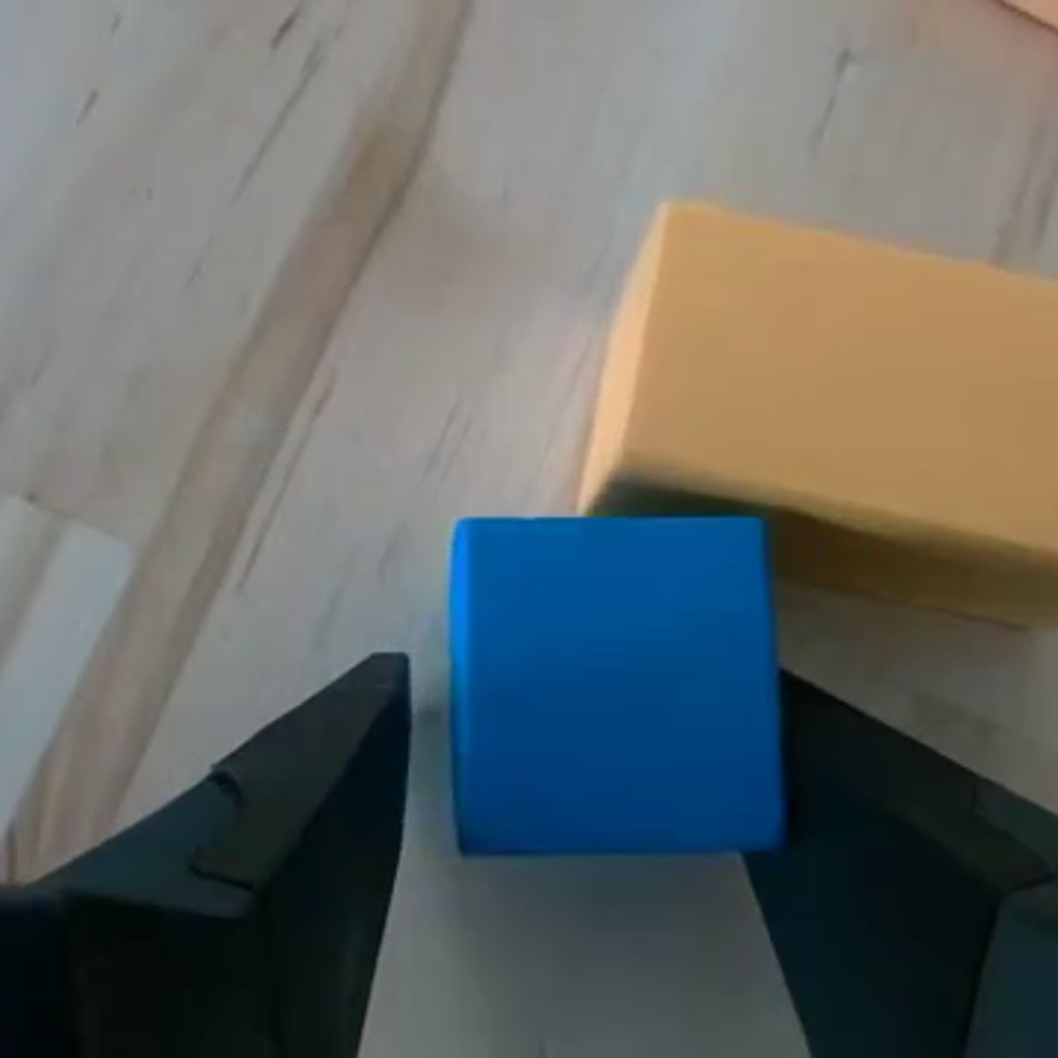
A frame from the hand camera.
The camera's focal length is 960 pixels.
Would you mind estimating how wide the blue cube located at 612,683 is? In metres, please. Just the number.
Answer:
0.029
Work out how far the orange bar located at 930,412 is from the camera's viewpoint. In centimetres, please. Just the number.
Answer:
9.1
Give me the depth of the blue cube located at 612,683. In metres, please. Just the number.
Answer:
0.085
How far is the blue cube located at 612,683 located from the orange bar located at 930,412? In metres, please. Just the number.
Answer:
0.040
